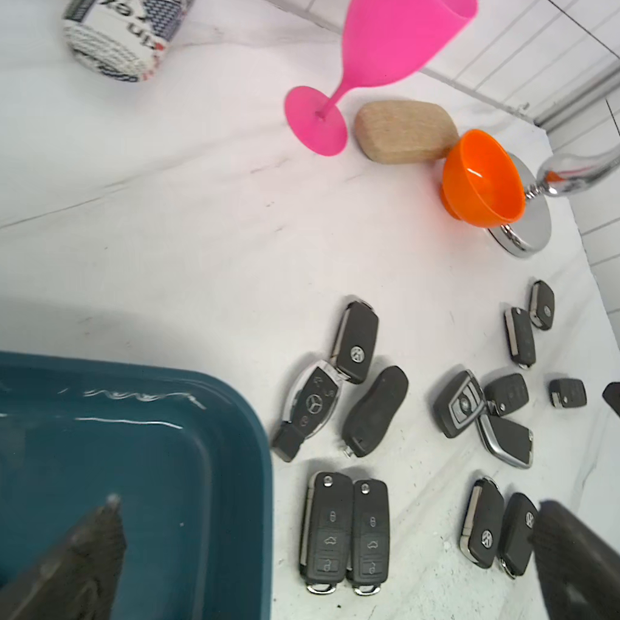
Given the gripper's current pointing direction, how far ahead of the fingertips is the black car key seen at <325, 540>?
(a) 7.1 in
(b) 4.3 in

b

